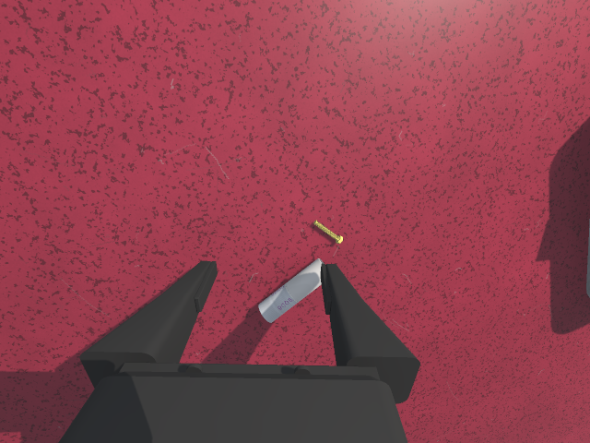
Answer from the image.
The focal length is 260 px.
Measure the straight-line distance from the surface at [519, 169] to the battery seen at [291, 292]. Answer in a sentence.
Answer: The direct distance between the surface at [519, 169] and the battery seen at [291, 292] works out to 17.6 cm.
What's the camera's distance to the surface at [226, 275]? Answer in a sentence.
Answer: In camera coordinates, the surface at [226, 275] has a depth of 16.5 cm.
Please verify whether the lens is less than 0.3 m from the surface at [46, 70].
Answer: Yes
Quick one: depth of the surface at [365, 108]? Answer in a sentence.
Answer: The distance between the lens and the surface at [365, 108] is 14.8 cm.
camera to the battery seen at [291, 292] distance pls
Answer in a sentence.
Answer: The battery seen at [291, 292] sits 16.2 cm from the camera.
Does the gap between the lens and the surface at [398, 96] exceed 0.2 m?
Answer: No
